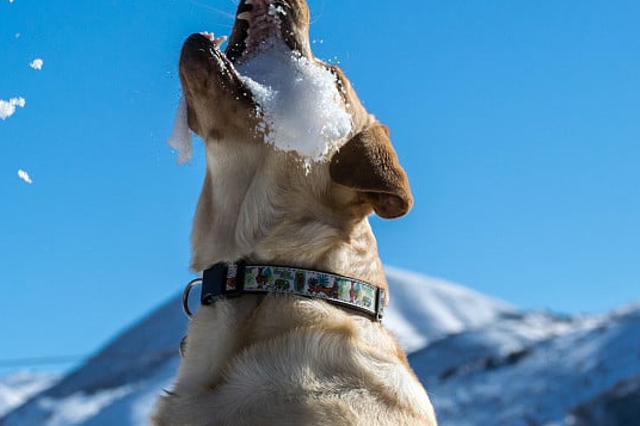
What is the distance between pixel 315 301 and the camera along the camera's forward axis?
280 cm

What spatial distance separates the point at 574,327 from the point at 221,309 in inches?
769

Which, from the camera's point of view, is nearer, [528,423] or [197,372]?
[197,372]

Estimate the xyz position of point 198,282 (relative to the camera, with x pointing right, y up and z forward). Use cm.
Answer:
(-37, -21, 313)

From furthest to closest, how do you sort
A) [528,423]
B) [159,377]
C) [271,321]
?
[159,377]
[528,423]
[271,321]

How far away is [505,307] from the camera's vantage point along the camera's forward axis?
30.4 metres

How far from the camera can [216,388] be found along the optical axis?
2669 millimetres

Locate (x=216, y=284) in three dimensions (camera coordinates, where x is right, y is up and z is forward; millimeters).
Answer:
(-287, -199, 2880)

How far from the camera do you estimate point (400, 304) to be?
26.6m

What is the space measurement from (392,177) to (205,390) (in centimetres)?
79

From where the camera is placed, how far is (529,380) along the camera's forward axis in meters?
19.0

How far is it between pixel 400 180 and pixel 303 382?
0.68 metres

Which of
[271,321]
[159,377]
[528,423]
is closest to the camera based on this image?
[271,321]

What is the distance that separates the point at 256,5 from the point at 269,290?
0.93 meters

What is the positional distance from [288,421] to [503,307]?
93.4 feet

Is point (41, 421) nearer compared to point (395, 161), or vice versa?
point (395, 161)

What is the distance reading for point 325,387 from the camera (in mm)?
2597

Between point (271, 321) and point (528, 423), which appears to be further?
point (528, 423)

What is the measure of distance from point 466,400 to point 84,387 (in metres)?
10.3

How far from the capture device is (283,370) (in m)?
2.63

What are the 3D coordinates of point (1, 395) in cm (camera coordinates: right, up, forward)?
(-829, -476, 2677)

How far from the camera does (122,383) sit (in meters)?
23.6

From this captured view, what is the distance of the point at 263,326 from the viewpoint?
9.08 ft
